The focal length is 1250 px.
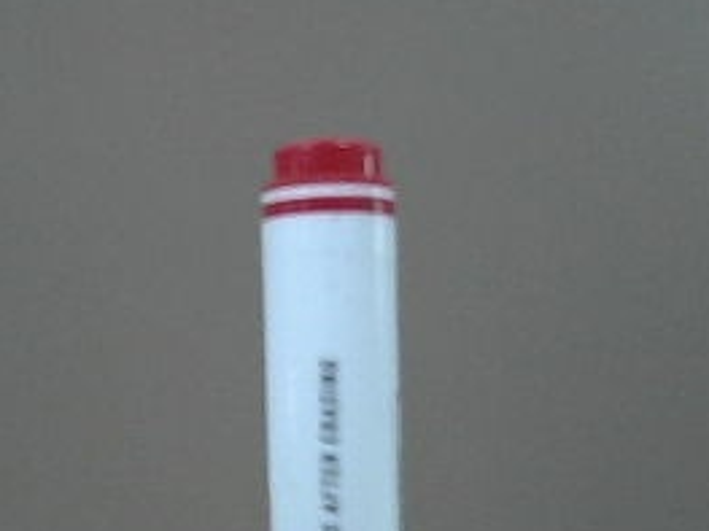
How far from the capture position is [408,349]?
388 millimetres

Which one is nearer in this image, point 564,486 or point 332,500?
point 332,500

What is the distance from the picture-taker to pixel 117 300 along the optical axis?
38.5cm

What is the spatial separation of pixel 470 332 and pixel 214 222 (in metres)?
0.086

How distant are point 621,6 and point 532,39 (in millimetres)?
30

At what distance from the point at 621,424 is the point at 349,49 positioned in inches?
5.66

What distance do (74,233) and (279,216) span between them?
0.892ft

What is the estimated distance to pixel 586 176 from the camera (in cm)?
39.9

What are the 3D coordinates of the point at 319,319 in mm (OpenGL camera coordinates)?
(-4, -5, -126)

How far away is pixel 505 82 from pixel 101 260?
0.138 metres

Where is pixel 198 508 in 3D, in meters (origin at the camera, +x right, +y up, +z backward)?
(-0.048, -0.074, -0.376)

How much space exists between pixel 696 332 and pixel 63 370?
0.195 metres

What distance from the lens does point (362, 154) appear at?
5.08 inches

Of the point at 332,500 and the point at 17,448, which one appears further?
the point at 17,448

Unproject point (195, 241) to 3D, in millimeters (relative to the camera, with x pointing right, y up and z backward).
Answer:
(-50, 8, -390)

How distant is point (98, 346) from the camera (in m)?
0.383

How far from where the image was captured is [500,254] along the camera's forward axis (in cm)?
39.4

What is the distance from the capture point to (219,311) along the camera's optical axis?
38.6 centimetres

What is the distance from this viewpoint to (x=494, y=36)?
1.329 ft

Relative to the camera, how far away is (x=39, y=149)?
1.288ft
